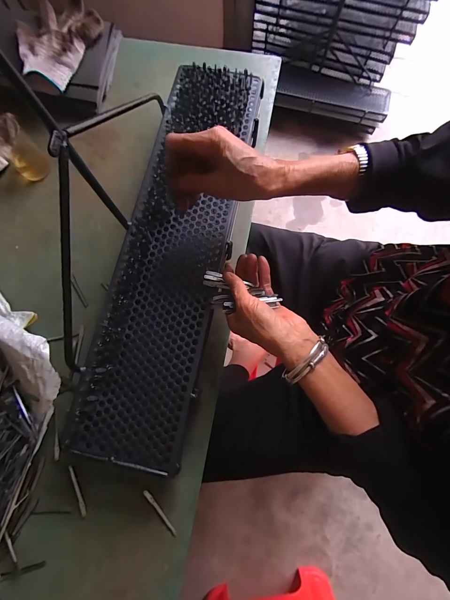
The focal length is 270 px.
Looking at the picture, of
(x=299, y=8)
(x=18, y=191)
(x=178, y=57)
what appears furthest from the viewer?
(x=299, y=8)

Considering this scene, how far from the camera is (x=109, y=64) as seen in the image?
52.3 centimetres

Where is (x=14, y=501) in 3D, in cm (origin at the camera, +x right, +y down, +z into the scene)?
(-27.2, 26.1, 34.4)

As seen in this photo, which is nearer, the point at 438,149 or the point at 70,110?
the point at 438,149

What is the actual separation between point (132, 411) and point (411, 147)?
46.3cm

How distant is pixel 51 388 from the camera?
36.8 centimetres

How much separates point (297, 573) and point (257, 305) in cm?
98.9

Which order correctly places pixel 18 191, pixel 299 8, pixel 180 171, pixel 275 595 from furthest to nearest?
pixel 299 8 → pixel 275 595 → pixel 18 191 → pixel 180 171

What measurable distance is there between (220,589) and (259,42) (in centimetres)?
207.1

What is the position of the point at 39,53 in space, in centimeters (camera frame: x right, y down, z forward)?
(-33.1, -44.0, 47.6)

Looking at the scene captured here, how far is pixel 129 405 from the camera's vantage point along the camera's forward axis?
0.338 m

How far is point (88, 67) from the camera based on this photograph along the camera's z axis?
0.495 m

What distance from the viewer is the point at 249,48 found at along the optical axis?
1.226 m

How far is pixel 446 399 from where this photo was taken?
221mm

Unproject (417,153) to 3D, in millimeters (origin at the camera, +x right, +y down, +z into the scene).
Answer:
(217, -165, 301)

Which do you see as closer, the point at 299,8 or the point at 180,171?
the point at 180,171

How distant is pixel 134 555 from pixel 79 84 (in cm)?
76.0

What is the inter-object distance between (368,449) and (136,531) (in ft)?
1.065

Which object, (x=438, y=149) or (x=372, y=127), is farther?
(x=372, y=127)

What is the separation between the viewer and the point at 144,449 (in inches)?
12.68

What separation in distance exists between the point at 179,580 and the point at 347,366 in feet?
1.139

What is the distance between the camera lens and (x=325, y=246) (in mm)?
490

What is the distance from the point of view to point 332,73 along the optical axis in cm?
122.8
